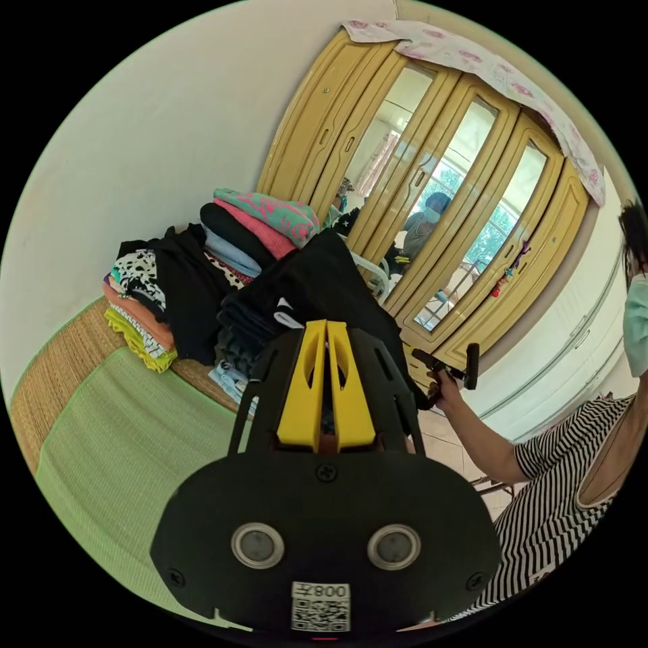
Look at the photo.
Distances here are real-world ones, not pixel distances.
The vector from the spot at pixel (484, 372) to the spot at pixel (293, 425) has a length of 165.9 cm.
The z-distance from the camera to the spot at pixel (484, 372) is 113.8 cm.
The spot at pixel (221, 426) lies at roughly 41.0 cm from the camera.
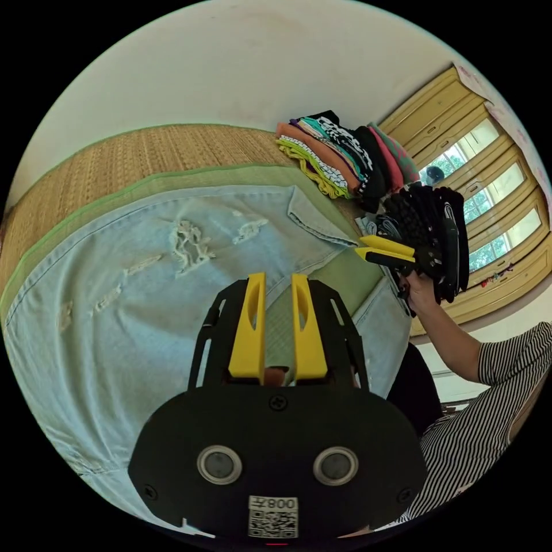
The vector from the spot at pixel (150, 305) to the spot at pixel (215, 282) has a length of 8.7 cm.
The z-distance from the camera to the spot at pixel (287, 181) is 37.4 cm.
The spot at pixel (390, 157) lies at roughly 48.6 cm from the camera.
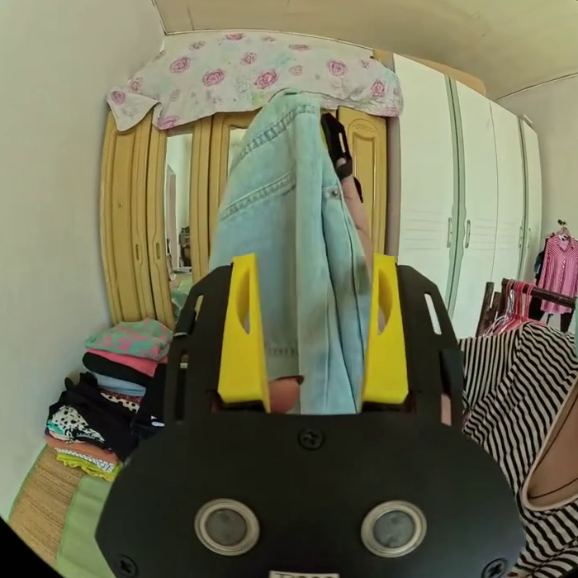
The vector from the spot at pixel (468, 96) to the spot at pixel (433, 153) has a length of 91.7 cm.
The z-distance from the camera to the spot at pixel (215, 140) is 115.6 cm.
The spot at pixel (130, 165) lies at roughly 109.1 cm from the camera.
